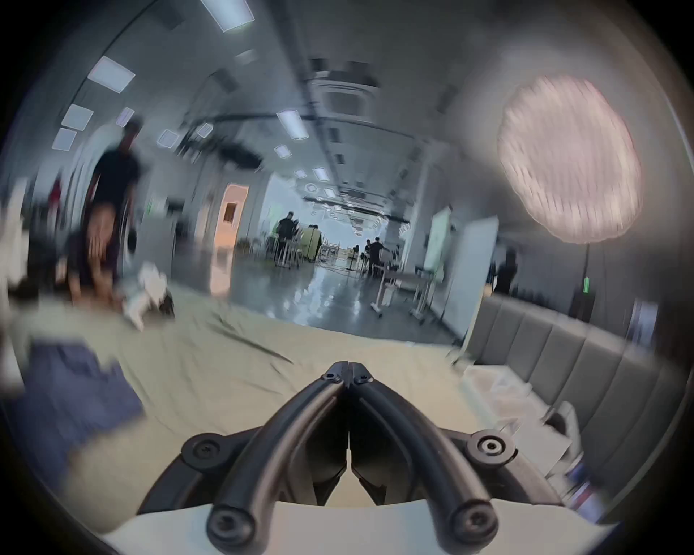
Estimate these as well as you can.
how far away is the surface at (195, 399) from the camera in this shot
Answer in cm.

34.7 centimeters

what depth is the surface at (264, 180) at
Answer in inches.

227.0 inches

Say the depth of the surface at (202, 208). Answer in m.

5.563 meters

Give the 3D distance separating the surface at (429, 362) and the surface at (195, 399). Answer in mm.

859 millimeters

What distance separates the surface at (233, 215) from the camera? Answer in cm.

584.3 centimeters

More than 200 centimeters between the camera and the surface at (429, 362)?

no

